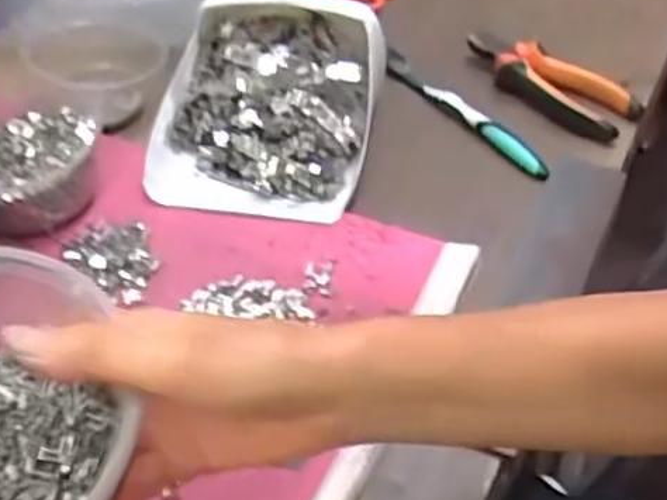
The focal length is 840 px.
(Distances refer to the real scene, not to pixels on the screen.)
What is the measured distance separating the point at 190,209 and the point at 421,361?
0.302 metres

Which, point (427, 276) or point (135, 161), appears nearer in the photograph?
point (427, 276)

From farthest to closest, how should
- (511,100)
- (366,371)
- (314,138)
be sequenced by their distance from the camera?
(511,100)
(314,138)
(366,371)

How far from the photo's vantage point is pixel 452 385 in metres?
0.341

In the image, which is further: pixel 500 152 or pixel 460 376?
pixel 500 152

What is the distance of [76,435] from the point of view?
33.3 centimetres

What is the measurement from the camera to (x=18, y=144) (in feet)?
1.962

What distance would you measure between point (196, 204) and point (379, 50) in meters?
0.174

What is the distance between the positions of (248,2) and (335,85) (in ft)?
0.304

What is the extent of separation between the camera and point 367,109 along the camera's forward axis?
60.6cm

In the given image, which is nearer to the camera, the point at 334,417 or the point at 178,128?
the point at 334,417

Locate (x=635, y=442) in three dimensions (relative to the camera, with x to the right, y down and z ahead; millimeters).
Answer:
(133, 85, 373)

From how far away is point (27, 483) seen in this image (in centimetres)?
32.0

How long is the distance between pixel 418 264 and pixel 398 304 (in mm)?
31

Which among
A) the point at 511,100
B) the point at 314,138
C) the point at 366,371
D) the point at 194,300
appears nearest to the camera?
the point at 366,371

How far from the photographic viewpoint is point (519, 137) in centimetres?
62.8

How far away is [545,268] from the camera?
559 mm

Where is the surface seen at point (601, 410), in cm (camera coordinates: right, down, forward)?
(11.3, 6.8, 35.8)

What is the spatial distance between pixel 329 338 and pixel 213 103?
0.335 meters

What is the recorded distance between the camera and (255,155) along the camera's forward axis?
590 mm

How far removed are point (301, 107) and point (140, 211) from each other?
135 millimetres

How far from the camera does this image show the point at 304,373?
31.4cm

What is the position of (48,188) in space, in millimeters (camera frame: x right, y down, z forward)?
(-183, -40, 540)
